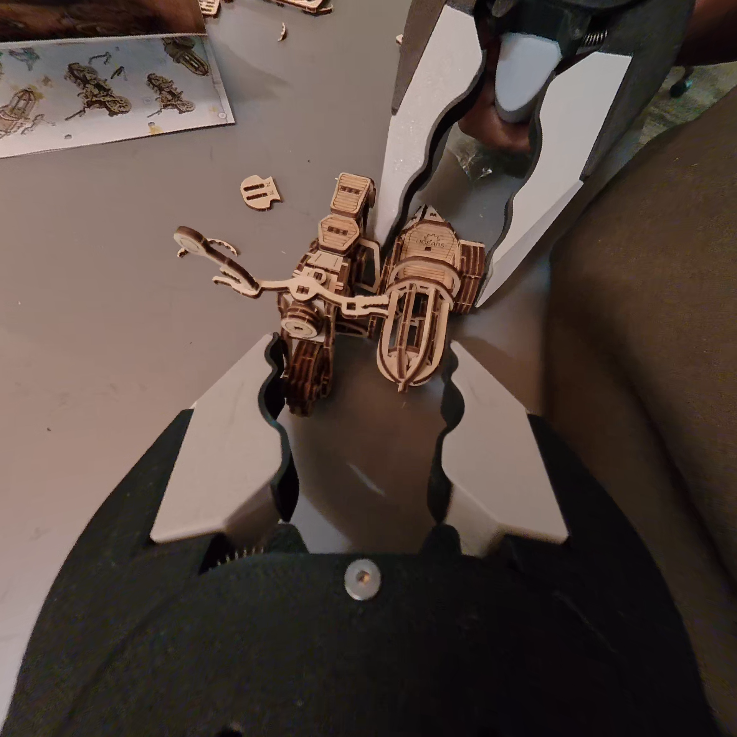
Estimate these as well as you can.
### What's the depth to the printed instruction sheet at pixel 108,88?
211 mm

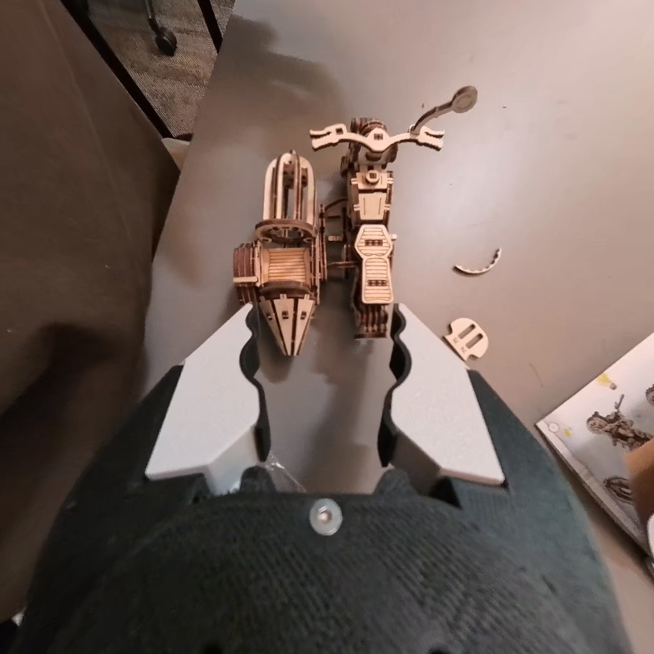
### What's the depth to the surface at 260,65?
205 mm

